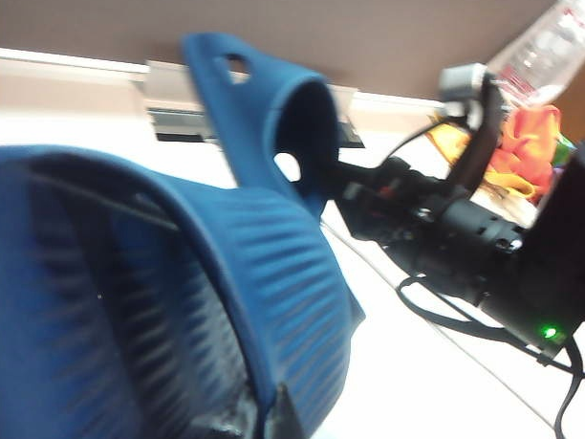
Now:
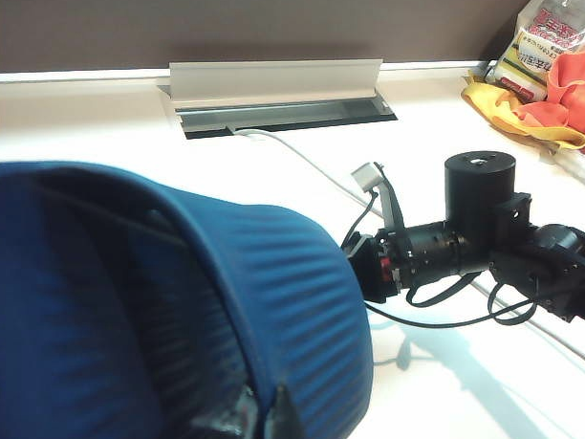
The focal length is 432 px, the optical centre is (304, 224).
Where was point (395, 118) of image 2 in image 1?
[362, 146]
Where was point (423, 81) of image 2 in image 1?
[392, 115]
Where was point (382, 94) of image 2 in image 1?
[353, 121]
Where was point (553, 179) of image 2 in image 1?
hidden
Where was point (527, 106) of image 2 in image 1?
hidden
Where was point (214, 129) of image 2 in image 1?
[185, 134]
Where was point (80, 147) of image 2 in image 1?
[44, 134]
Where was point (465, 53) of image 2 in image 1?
[435, 93]
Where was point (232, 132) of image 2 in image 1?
[203, 139]
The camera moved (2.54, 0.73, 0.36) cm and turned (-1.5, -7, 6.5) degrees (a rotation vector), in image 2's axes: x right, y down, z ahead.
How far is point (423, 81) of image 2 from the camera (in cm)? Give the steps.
Same point in image 1: (392, 115)
Lens distortion: small
With the camera's turn undone = (392, 115) rotated by (1.5, 7, -6.5) degrees = (435, 87)
Parallax in x = 435 - 423 = 12 px
Pixels from centre = 435 - 304 = 131 px
Depth = (focal length × move right - pixels from centre × move ahead) / parallax = (432 × 2.54 - 131 × 0.36) / 12 = (1097.28 - 47.16) / 12 = 1050.12 / 12 = 87.5 cm
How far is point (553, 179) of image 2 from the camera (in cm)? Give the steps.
Same point in image 1: hidden, so can't triangulate
Estimated depth ≈ 75.9 cm
